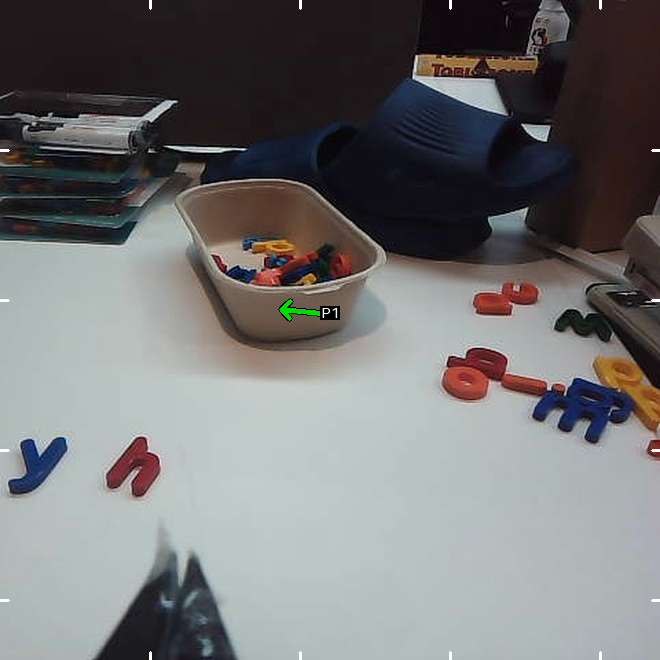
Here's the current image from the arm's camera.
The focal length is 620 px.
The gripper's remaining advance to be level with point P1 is 26.3cm.
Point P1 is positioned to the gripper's right.
